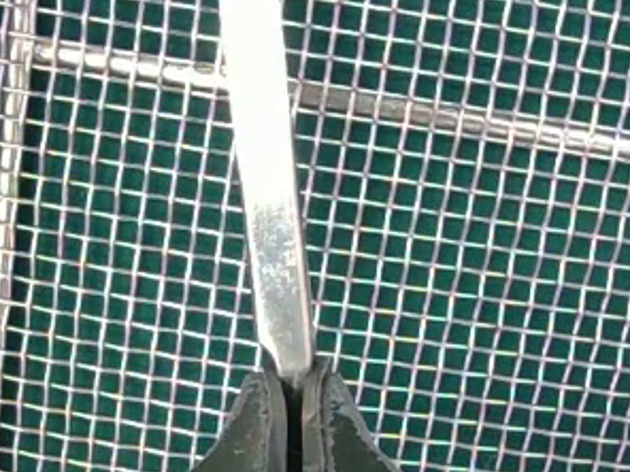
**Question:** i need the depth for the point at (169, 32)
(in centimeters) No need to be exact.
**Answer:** 17 centimeters or so.

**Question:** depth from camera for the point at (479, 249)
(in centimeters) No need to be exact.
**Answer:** That's 18 centimeters.

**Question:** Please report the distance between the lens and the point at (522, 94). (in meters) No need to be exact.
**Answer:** That's 0.18 meters.

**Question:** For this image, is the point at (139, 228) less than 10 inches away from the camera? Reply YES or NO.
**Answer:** YES.

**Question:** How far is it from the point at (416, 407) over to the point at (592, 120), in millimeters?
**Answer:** roughly 67 millimeters

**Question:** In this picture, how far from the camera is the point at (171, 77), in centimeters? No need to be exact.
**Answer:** About 18 centimeters.

